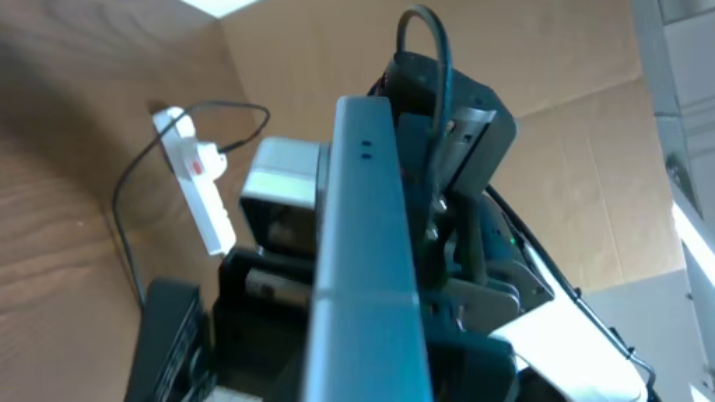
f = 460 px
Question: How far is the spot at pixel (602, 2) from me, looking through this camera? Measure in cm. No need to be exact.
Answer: Approximately 90 centimeters.

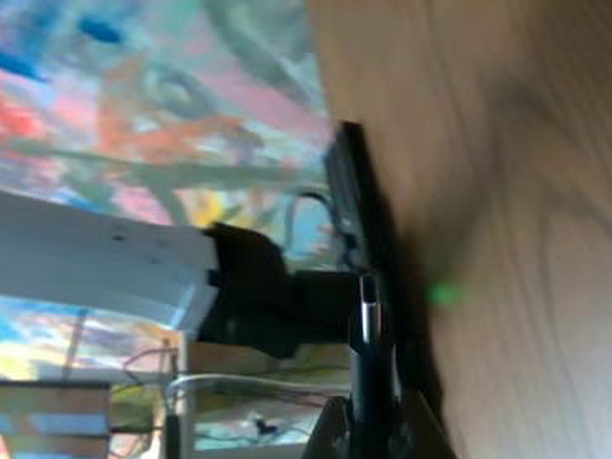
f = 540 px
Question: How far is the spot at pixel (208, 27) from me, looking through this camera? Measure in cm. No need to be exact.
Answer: Approximately 88 centimeters.

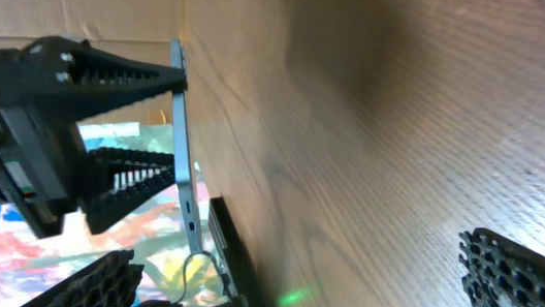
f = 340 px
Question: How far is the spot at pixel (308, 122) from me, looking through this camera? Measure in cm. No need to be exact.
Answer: Approximately 28 centimeters.

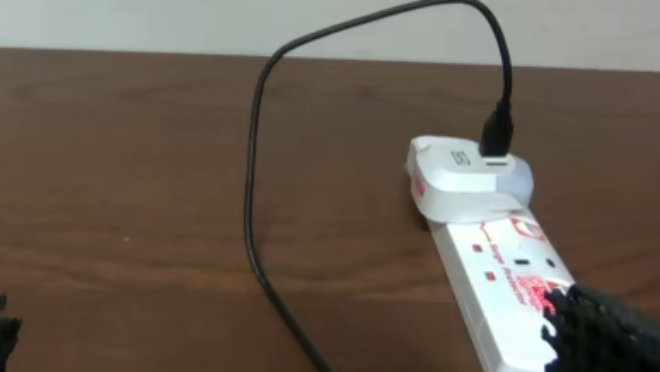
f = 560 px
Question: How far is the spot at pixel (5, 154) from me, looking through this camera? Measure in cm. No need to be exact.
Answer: Approximately 41 centimeters.

